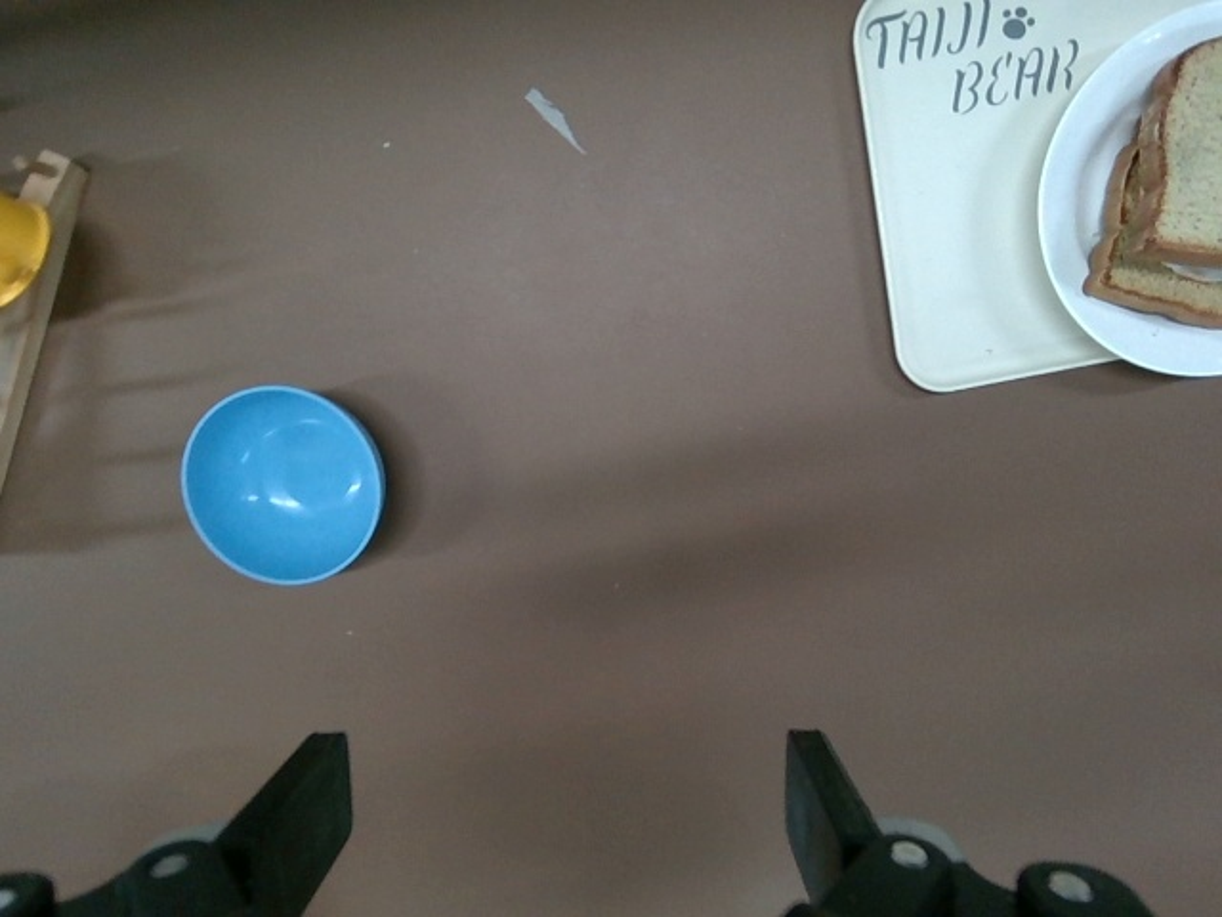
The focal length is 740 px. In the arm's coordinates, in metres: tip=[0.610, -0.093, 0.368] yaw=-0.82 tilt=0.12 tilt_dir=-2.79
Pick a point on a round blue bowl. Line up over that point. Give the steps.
Round blue bowl: at (281, 469)
Where the gripper would land: (626, 453)
Offset right in the picture ≈ -0.245 m
Offset up in the picture ≈ -0.004 m
Picture right, in the arm's axes = (cos(yaw), sin(yaw)) = (cos(-0.82), sin(-0.82)) = (0.682, -0.731)
Picture up, in the arm's axes = (-sin(yaw), cos(yaw)) = (0.731, 0.682)
Move = offset right × picture right + offset up × picture up = -0.245 × (0.682, -0.731) + (-0.004) × (0.731, 0.682) = (-0.170, 0.176) m
Target = tip + move = (0.610, -0.093) + (-0.170, 0.176) = (0.440, 0.083) m
Distance to move = √((-0.170)² + 0.176²) = 0.245 m
Lined up before the move (within 0.02 m)? 0.245 ≥ 0.02, so no
